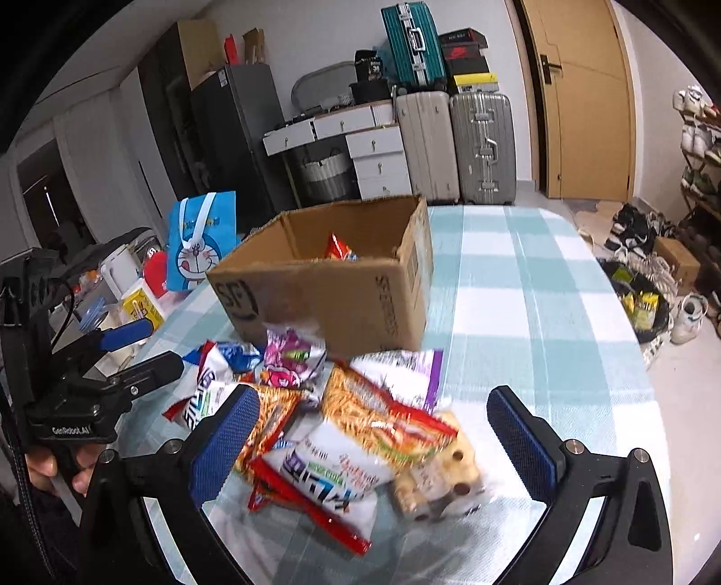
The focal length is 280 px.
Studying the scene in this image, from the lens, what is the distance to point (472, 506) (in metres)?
0.15

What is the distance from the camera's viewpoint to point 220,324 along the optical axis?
15.85 inches

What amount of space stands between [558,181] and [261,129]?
2.58m

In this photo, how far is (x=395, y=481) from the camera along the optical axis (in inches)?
6.67

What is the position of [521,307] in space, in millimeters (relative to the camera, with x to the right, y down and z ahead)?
(176, -5, 298)

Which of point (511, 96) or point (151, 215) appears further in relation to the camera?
point (151, 215)

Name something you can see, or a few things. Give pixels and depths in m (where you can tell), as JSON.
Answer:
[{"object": "yellow carton", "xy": [142, 306], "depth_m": 0.527}, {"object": "orange-and-white noodle bag", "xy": [361, 432], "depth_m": 0.142}, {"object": "blue cartoon tote bag", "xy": [201, 241], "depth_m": 0.643}, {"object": "open cardboard box", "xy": [325, 288], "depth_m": 0.216}, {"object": "purple candy bag", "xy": [291, 358], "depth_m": 0.226}, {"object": "red snack packet", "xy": [341, 249]}]

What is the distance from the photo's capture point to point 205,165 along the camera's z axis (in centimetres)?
210.4

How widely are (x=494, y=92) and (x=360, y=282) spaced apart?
1.99 metres

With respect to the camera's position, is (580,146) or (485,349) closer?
(485,349)

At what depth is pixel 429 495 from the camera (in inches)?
6.14

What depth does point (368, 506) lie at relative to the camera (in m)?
0.14

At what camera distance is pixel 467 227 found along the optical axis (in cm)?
47.9

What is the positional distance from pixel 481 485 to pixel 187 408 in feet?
0.78

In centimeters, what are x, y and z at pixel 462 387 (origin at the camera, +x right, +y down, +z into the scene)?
(8.1, 6.9, 24.0)

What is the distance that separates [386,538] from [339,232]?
0.36 m

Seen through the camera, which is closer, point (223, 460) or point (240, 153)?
point (223, 460)

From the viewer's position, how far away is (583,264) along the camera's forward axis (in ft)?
1.08
